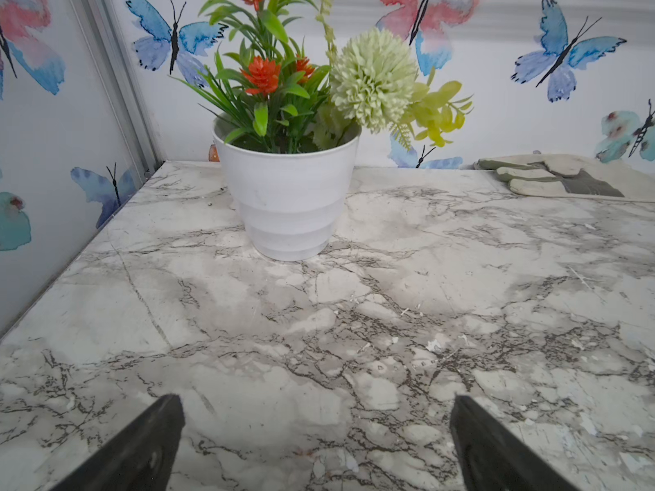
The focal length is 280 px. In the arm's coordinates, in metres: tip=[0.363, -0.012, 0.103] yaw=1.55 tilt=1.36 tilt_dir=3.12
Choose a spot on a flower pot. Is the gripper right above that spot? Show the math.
Flower pot: pixel (287, 190)
Where the gripper would land: (308, 487)
Offset right in the picture ≈ -0.018 m
Offset up in the picture ≈ 0.151 m
Picture right, in the arm's axes = (cos(yaw), sin(yaw)) = (cos(1.55), sin(1.55)) = (0.021, 1.000)
Picture up, in the arm's axes = (-sin(yaw), cos(yaw)) = (-1.000, 0.021)
Move = offset right * picture right + offset up * picture up = -0.018 * (0.021, 1.000) + 0.151 * (-1.000, 0.021) = (-0.151, -0.015) m
New position = tip + move = (0.363, -0.012) + (-0.151, -0.015) = (0.212, -0.027) m
Length of the move = sqrt((-0.151)^2 + (-0.015)^2) = 0.152 m
Lined up (within 0.02 m)? 0.152 >= 0.02, so no
